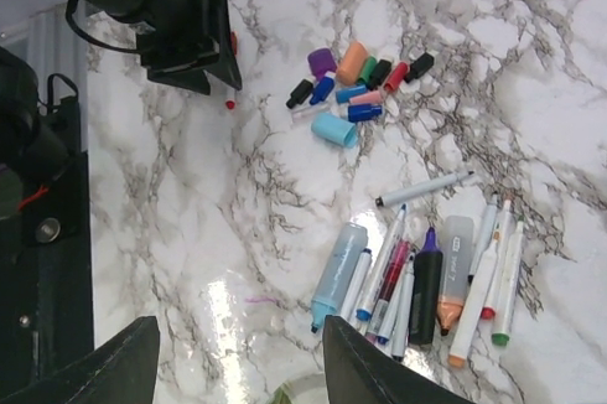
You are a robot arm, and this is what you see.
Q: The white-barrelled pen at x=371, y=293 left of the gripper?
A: no
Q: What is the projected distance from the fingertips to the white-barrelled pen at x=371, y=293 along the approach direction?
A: approx. 159 mm
